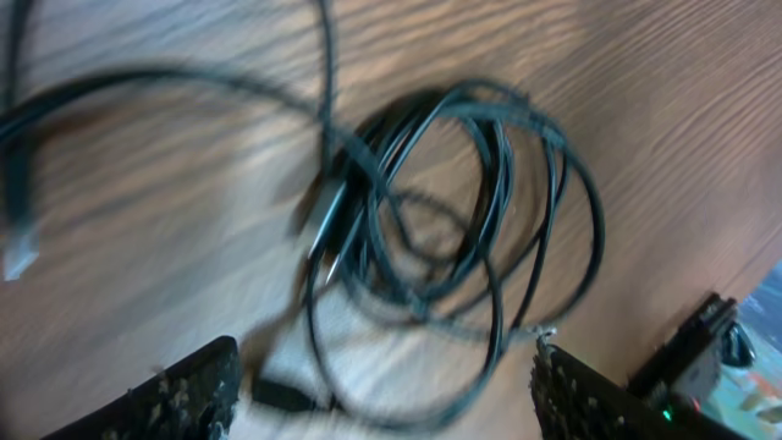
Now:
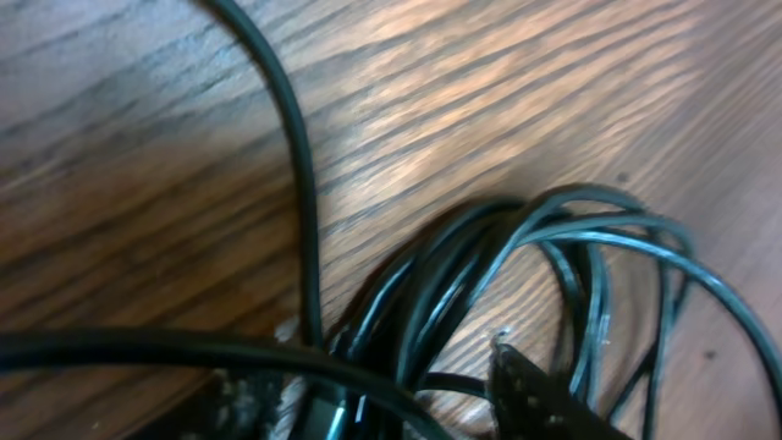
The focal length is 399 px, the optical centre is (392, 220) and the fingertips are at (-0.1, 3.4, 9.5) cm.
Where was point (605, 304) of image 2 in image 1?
[510, 177]
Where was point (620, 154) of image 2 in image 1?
[526, 79]
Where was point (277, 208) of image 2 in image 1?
[313, 69]
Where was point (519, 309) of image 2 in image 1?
[456, 172]
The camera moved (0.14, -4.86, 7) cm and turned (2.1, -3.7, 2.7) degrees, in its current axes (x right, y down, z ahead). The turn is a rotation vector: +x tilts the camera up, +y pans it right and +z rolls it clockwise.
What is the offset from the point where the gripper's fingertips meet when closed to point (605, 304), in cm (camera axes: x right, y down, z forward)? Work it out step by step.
Same point in image 1: (510, 177)
Lens distortion: small
With the camera's turn undone = (510, 177) rotated by (-2.1, 3.7, -2.7) degrees = (536, 185)
Disparity in y = 185 - 304 = -119 px
Pixels from centre = 185 - 220 = -35 px
Depth = (focal length · move down - pixels from centre · move ahead) / disparity = (399 · (-4.86) - (-35) · 7) / (-119) = (-1939.14 - (-245)) / (-119) = -1694.14 / (-119) = 14.2 cm
Right of the camera = (x - centre x) · depth / focal length = (605 - 392) · 14.2 / 399 = 7.6 cm
Down from the camera = (y - centre y) · depth / focal length = (304 - 220) · 14.2 / 399 = 3.0 cm
Offset = (right, down, depth) - fingertips = (7.6, 3.0, 14.2) - (-0.1, 3.4, 9.5) = (7.7, -0.4, 4.7) cm
Would the fingertips close on that exact spot? no
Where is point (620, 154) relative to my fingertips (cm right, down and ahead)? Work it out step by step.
Same point in image 1: (526, 79)
Lens distortion: small
With the camera's turn undone = (526, 79) rotated by (-2.1, 3.7, -2.7) degrees = (547, 85)
Disparity in x = 547 - 620 = -73 px
Pixels from centre = 547 - 392 = 155 px
Depth = (focal length · move right - pixels from centre · move ahead) / disparity = (399 · 0.14 - 155 · 7) / (-73) = (55.86 - 1085) / (-73) = -1029.14 / (-73) = 14.1 cm
Right of the camera = (x - centre x) · depth / focal length = (620 - 392) · 14.1 / 399 = 8.1 cm
Down from the camera = (y - centre y) · depth / focal length = (154 - 220) · 14.1 / 399 = -2.3 cm
Offset = (right, down, depth) - fingertips = (8.1, -2.3, 14.1) - (-0.1, 3.4, 9.5) = (8.2, -5.7, 4.6) cm
Would the fingertips close on that exact spot? no
